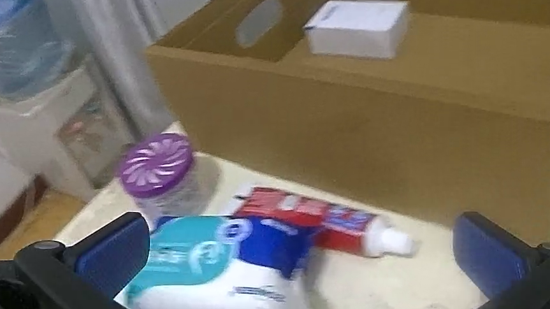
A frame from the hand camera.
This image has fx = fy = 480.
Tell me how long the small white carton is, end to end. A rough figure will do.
approx. 4 in
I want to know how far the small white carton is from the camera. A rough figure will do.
approx. 18 in
